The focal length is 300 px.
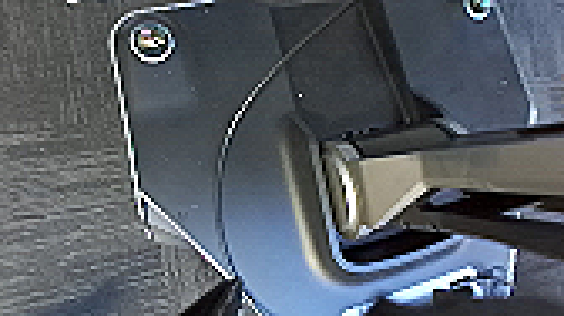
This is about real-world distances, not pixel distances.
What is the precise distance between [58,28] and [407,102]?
2.469 feet

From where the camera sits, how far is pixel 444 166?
9.08 inches

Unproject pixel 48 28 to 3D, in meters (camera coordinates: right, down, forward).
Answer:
(-0.509, -0.306, 0.663)

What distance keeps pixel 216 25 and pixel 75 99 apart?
0.418 m

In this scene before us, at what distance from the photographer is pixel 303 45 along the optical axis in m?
0.483

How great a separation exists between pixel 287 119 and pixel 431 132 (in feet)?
0.598

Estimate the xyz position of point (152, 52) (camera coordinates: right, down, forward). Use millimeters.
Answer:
(-161, -147, 385)

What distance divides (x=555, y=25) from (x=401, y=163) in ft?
3.512

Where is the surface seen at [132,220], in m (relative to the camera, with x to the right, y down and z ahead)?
(-0.317, 0.117, 0.655)

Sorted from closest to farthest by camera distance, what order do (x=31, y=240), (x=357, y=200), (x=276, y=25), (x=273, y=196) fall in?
(x=357, y=200), (x=273, y=196), (x=276, y=25), (x=31, y=240)

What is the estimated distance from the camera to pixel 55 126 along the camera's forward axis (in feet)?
2.067

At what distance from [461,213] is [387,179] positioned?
6.6 cm

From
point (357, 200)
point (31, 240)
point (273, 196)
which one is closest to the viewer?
point (357, 200)

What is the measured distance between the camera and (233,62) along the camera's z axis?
415 millimetres

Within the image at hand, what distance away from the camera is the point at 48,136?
2.046ft

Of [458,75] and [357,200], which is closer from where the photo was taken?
[357,200]

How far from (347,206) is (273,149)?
4.92 inches

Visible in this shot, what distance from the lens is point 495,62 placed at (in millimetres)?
512

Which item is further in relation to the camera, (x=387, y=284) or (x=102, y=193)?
(x=102, y=193)

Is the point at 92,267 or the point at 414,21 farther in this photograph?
the point at 92,267

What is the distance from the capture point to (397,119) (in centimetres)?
48.3

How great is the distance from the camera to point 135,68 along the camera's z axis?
38.5 cm

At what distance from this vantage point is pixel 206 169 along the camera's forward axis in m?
0.383
